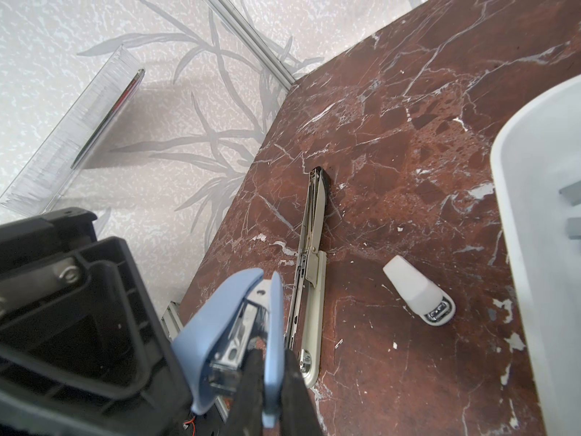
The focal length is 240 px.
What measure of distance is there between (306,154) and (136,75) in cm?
38.2

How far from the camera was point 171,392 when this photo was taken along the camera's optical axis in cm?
6.5

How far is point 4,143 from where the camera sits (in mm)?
439

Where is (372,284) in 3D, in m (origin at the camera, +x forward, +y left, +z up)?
(0.279, -0.088, -0.069)

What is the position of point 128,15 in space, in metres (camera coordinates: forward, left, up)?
(0.549, 0.386, 0.450)

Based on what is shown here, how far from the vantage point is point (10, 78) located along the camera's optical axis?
438 mm

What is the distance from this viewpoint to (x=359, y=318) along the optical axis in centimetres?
27.0

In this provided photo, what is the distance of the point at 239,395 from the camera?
0.067 metres

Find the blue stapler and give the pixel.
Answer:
(226,302)

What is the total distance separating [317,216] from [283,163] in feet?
0.770

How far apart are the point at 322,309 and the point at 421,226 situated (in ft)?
0.466

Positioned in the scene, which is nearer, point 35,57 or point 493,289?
point 493,289

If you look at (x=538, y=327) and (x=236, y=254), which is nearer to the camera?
(x=538, y=327)

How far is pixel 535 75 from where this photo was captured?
0.880ft

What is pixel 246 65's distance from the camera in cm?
73.3

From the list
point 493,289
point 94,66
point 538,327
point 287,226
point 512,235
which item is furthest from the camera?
point 94,66

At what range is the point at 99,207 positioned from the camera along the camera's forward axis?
1.780 feet

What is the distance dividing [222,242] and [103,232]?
0.934 ft
